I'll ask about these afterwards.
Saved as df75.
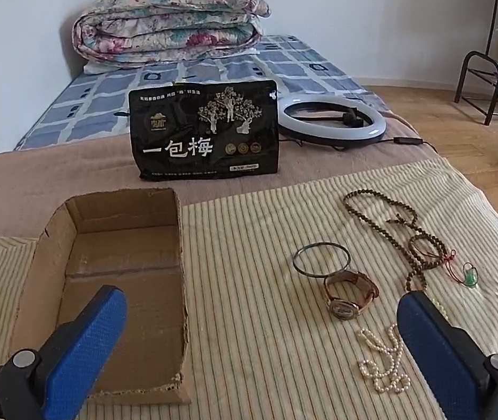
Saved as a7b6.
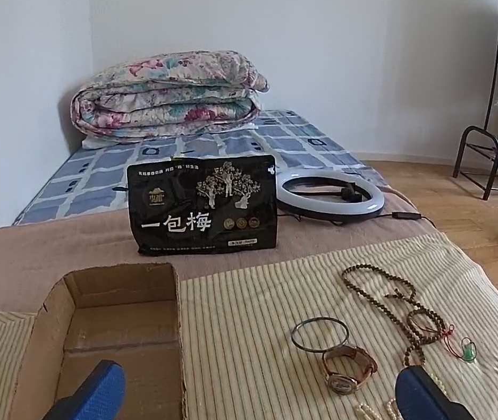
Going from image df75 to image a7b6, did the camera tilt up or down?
up
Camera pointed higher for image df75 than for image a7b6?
no
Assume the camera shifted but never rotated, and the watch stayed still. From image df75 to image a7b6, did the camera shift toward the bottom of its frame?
no
